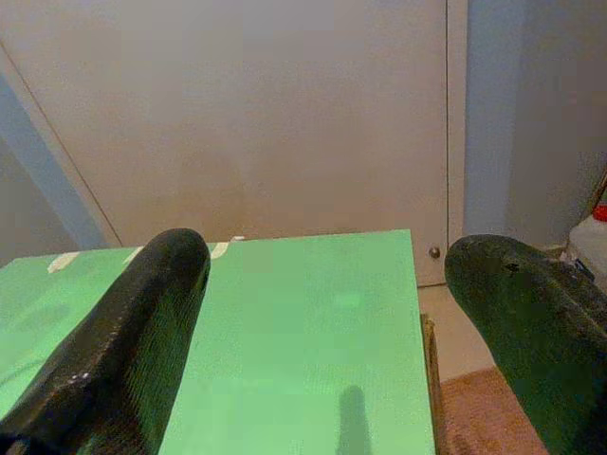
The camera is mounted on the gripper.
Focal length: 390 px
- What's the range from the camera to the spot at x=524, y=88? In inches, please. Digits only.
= 29.7
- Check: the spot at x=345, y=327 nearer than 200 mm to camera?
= No.
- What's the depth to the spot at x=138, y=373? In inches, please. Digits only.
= 2.5
